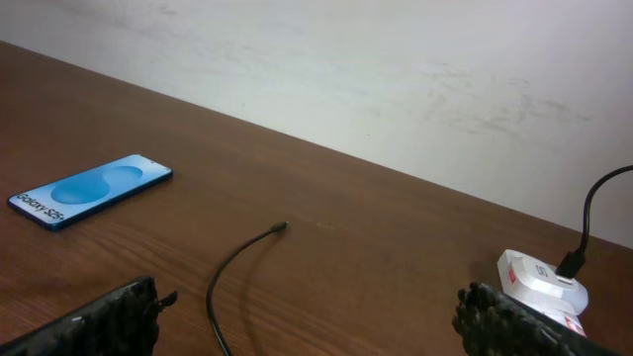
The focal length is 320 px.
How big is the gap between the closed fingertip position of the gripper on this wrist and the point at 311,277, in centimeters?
25.1

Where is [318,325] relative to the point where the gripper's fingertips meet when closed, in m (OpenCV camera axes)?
(0.005, 0.099, 0.193)

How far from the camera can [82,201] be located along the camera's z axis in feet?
1.15

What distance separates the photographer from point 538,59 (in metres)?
0.48

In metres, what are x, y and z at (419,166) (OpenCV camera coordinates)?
(0.201, -0.020, 0.607)

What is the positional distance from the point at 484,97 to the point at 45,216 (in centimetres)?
61.5

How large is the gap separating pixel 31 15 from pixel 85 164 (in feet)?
2.01

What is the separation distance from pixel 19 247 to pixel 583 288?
1.812 feet

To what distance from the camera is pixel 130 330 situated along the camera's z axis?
8.2 centimetres

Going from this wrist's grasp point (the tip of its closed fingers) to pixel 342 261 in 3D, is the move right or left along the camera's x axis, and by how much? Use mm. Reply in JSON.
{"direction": "right", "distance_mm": 33}

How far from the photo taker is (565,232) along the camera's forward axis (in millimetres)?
545

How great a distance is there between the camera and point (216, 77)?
0.67 metres

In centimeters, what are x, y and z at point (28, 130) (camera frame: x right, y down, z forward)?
(-42.4, -7.0, 47.2)

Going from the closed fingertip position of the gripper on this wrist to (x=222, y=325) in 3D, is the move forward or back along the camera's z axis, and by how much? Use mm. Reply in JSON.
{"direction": "forward", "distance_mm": 173}

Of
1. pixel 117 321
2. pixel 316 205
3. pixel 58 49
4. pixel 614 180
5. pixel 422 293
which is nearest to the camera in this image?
pixel 117 321

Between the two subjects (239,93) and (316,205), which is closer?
(316,205)

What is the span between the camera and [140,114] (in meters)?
0.61

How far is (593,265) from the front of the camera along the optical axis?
1.559 ft

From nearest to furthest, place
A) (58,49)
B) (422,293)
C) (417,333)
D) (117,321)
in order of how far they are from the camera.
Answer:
(117,321) → (417,333) → (422,293) → (58,49)

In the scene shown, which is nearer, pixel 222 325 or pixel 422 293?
pixel 222 325

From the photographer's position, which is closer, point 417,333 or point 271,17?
point 417,333

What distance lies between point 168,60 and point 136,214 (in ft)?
1.47

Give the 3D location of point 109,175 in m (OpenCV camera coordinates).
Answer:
(-0.259, -0.002, 0.404)

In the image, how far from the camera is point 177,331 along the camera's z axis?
255mm

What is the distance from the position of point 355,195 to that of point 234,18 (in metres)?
0.41

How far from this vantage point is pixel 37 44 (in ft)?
2.56

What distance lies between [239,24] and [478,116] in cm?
46.4
